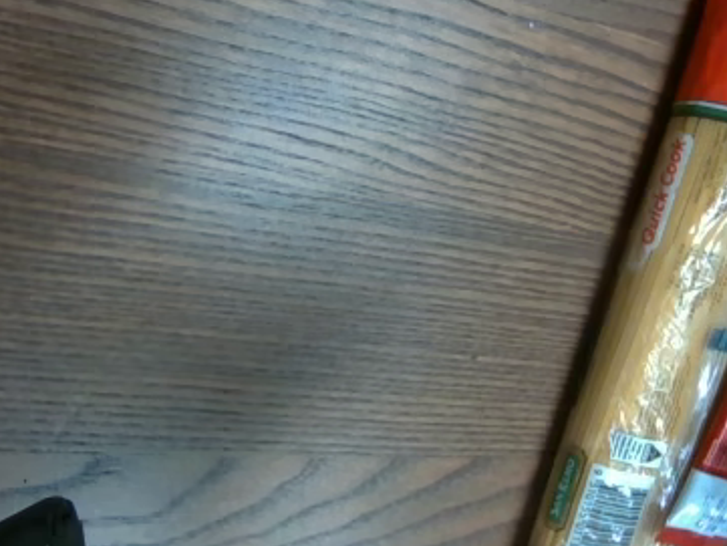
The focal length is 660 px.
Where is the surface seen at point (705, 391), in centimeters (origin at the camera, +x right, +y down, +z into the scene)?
(12.8, 4.4, 23.1)

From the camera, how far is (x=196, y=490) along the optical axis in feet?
0.71

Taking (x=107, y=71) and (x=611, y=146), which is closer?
(x=107, y=71)

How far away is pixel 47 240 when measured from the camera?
192 millimetres

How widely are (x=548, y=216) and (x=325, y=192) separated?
83 mm

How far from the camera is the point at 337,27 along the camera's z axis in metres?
0.20

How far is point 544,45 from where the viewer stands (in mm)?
223

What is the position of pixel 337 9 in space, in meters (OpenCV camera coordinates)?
(-0.007, -0.080, 0.203)

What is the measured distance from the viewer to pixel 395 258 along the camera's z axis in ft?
0.73

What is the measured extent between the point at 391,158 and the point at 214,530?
0.453 feet

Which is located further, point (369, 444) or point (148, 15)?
point (369, 444)

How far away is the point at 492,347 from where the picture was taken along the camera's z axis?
0.783 ft

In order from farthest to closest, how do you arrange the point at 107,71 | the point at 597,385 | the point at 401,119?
1. the point at 597,385
2. the point at 401,119
3. the point at 107,71

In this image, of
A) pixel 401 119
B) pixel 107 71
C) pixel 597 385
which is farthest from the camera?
pixel 597 385

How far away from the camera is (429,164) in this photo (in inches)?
8.64

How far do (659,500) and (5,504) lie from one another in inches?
8.79

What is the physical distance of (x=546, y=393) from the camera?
0.819ft

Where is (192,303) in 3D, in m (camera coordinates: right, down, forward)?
(-0.052, 0.010, 0.206)

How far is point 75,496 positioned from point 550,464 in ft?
0.56

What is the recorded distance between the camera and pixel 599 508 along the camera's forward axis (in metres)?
0.23

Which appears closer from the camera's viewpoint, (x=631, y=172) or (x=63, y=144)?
(x=63, y=144)

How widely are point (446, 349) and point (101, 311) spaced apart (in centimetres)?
11.3

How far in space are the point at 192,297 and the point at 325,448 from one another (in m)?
0.07
